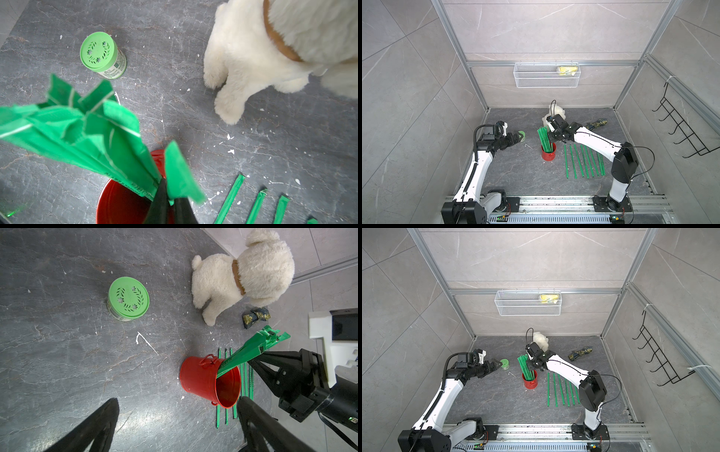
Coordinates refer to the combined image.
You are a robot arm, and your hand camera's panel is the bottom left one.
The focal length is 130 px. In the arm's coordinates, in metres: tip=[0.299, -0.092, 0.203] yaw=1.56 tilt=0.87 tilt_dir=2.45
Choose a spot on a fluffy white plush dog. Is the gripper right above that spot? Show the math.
Fluffy white plush dog: pixel (242, 278)
Going straight down, the gripper lands at: (121, 376)
Error right in the picture ~ 0.218 m
Error up in the picture ~ 0.202 m
Picture right, in the arm's axes = (cos(yaw), sin(yaw)) = (cos(1.56), sin(1.56)) = (0.011, 1.000)
Picture up, in the arm's axes = (-sin(yaw), cos(yaw)) = (-1.000, 0.011)
Move = error right * picture right + error up * picture up = 0.218 * (0.011, 1.000) + 0.202 * (-1.000, 0.011) = (-0.200, 0.220) m
Target = tip + move = (0.299, -0.092) + (-0.200, 0.220) = (0.099, 0.128) m
Distance to move = sqrt((-0.200)**2 + 0.220**2) = 0.297 m
Lined up (within 0.02 m)? 0.297 >= 0.02, so no
